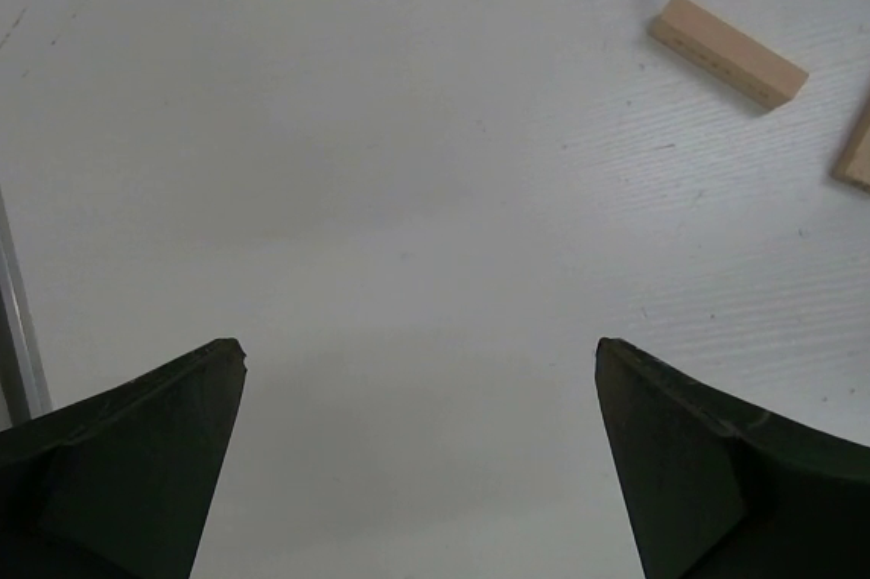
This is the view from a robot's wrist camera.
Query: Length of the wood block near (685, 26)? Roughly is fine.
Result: approximately 0.07 m
